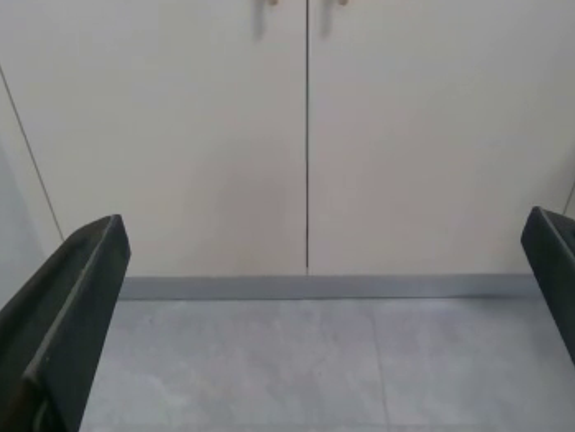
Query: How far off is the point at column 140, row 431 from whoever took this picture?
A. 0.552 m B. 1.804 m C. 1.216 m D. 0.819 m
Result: D
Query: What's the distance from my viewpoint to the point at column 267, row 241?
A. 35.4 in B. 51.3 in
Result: A
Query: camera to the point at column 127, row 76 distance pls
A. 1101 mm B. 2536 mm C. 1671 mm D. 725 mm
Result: D
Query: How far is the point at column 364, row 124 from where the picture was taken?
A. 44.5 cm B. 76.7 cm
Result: B
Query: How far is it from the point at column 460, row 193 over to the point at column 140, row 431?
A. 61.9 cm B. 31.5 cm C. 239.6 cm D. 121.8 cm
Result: A
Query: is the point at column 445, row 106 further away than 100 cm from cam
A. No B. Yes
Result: A
